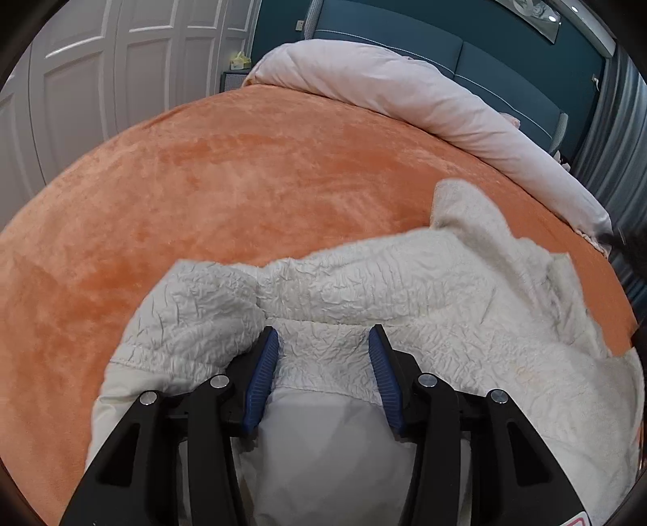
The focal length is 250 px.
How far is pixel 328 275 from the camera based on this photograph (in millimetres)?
131

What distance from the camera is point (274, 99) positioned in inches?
18.89

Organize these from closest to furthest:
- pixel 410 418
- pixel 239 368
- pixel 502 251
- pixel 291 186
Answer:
pixel 410 418 → pixel 239 368 → pixel 502 251 → pixel 291 186

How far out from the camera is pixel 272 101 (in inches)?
18.17

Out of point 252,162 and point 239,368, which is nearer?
point 239,368

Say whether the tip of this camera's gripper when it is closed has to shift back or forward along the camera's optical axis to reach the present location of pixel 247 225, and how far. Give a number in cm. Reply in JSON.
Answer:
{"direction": "forward", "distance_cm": 4.6}

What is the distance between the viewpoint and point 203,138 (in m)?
0.259

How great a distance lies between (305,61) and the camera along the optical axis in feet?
1.808

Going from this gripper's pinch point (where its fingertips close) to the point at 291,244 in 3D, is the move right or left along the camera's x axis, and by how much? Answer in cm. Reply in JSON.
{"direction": "left", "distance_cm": 2.4}

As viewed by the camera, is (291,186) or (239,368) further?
(291,186)

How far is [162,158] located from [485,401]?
0.325 m

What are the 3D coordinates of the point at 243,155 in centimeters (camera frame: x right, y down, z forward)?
(-9.2, -13.1, 24.8)

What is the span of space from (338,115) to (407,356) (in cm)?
55.0

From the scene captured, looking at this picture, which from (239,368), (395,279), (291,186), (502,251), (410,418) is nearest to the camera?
(410,418)

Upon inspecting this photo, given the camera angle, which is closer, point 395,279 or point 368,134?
point 395,279

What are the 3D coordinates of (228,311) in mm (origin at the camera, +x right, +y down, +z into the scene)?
(-41, 16, 100)

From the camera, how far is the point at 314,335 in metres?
0.120

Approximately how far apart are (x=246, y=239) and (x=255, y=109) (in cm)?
36.9

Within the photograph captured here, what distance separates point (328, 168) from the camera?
0.891ft

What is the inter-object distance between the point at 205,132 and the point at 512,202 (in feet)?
1.935

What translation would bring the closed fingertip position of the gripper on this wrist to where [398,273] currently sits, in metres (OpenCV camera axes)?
(0.039, -0.034, 0.001)

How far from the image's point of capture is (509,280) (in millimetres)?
148

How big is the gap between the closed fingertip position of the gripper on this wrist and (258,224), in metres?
0.100

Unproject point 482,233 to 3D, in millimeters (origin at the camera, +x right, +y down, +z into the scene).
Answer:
(113, -28, 154)

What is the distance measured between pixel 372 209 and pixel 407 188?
92 mm

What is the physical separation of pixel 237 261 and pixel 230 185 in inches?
3.62

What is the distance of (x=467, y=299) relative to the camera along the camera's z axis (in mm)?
134
